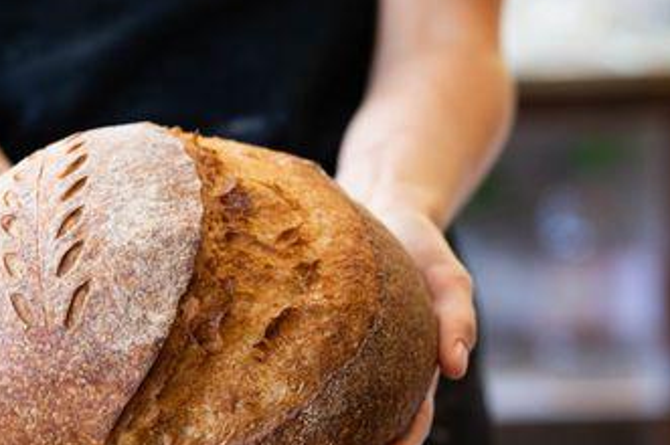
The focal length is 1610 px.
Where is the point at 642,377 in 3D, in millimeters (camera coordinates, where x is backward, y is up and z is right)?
(-3018, -290, 577)

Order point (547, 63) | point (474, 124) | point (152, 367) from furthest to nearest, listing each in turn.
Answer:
point (547, 63) > point (474, 124) > point (152, 367)

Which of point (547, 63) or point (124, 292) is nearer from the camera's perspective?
point (124, 292)

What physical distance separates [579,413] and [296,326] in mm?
2138

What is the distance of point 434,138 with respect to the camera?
1210mm

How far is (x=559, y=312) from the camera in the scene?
306 centimetres

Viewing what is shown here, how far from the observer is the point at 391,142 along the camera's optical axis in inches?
47.3

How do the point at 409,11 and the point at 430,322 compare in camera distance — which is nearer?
the point at 430,322

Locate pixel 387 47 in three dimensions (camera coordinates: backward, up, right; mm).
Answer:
(-1345, 147, 44)

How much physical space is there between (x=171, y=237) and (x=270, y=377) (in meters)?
0.10

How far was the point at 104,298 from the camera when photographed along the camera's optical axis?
0.91 m

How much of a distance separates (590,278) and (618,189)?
178mm

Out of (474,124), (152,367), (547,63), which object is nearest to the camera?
(152,367)

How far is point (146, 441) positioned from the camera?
0.93 metres

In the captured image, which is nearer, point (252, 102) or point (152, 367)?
point (152, 367)

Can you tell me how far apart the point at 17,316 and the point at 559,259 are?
2.23 m

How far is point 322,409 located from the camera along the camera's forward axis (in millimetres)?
931

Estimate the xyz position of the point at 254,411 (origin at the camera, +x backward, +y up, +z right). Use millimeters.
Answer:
(-928, -109, -46)

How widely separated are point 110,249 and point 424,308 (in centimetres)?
20

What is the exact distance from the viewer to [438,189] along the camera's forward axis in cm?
118

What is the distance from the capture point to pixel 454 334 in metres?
1.03

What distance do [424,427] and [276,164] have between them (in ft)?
0.63

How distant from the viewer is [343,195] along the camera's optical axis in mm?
1017
